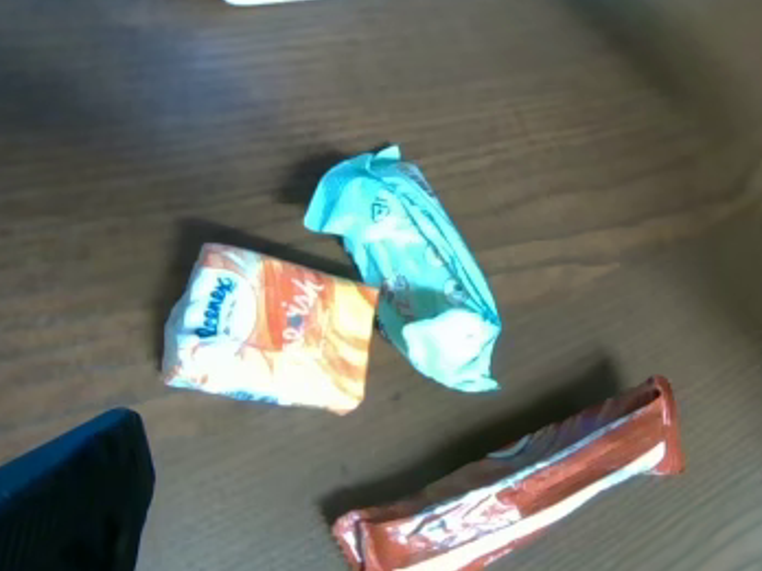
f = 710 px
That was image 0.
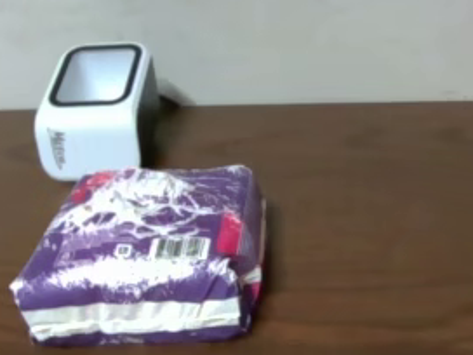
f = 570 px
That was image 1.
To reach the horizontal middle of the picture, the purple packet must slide right.
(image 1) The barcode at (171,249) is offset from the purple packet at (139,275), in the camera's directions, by 15 mm right, 13 mm up and 9 mm forward.
